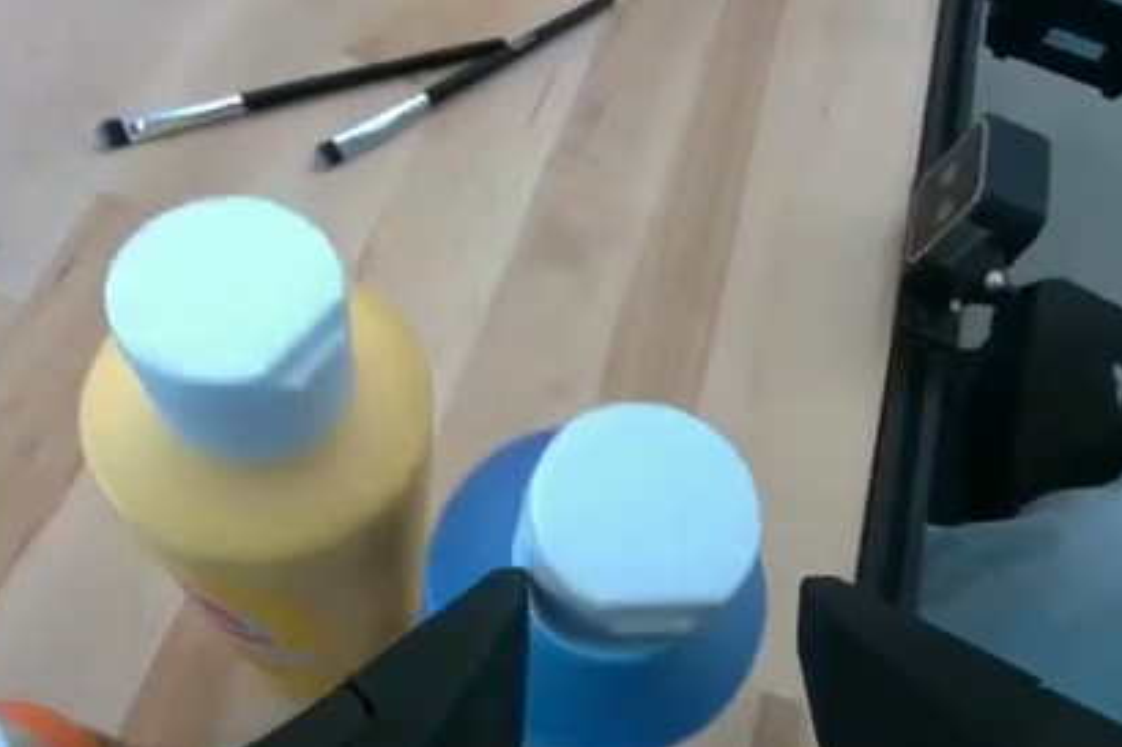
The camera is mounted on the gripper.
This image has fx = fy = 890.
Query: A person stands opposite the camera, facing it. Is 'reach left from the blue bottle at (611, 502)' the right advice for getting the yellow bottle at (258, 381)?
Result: No
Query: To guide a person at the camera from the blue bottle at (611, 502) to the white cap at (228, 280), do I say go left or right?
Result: Left
